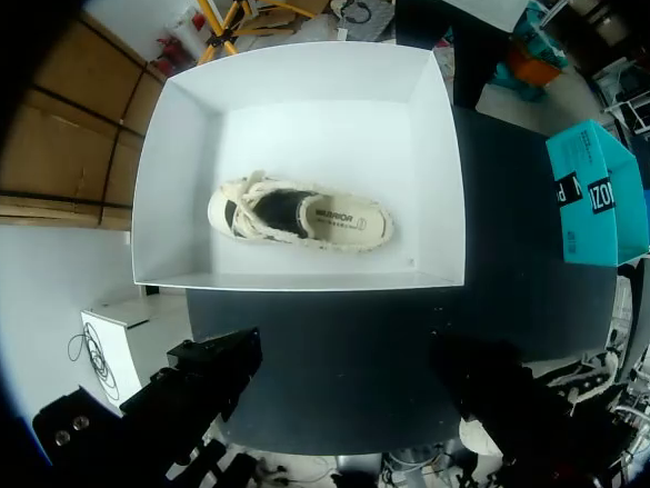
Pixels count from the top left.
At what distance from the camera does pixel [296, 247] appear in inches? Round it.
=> Around 14in.
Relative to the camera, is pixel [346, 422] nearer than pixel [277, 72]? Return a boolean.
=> False
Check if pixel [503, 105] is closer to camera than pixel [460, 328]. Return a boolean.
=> False
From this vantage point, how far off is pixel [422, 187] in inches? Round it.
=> Around 12in.
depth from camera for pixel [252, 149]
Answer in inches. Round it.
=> Around 14in.
